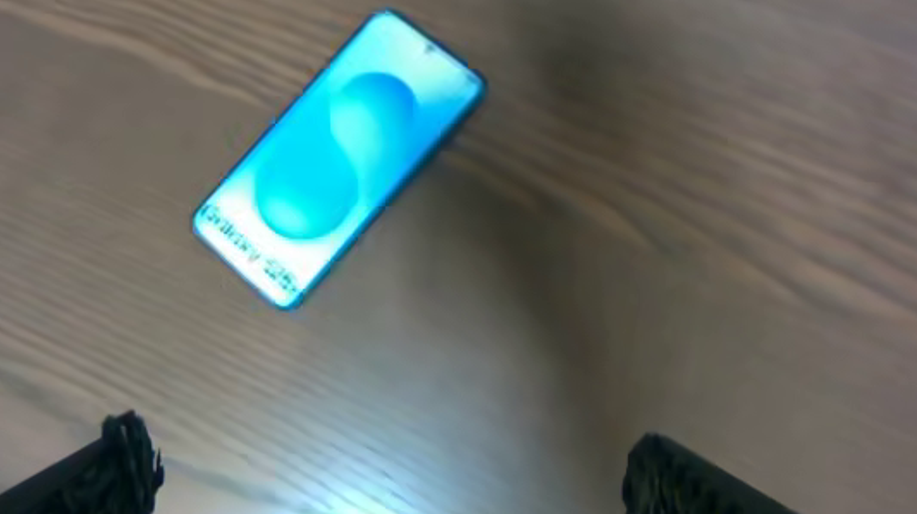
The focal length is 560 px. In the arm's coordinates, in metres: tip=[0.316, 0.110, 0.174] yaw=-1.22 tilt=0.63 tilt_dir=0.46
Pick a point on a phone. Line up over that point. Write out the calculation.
Phone: pixel (341, 155)
Where the gripper would land: (417, 398)
Gap right in the image ≈ -0.040 m
Gap up in the image ≈ 0.124 m
Image right, in the arm's axes = (cos(yaw), sin(yaw)) = (cos(-1.22), sin(-1.22)) = (0.344, -0.939)
Image up, in the arm's axes = (-sin(yaw), cos(yaw)) = (0.939, 0.344)
Move = gap right × image right + gap up × image up = -0.040 × (0.344, -0.939) + 0.124 × (0.939, 0.344) = (0.103, 0.080) m
Target = tip + move = (0.316, 0.110) + (0.103, 0.080) = (0.419, 0.190) m
Distance to move = √(0.103² + 0.080²) = 0.130 m
Lined up to begin with (within 0.02 m)? 0.130 ≥ 0.02, so no
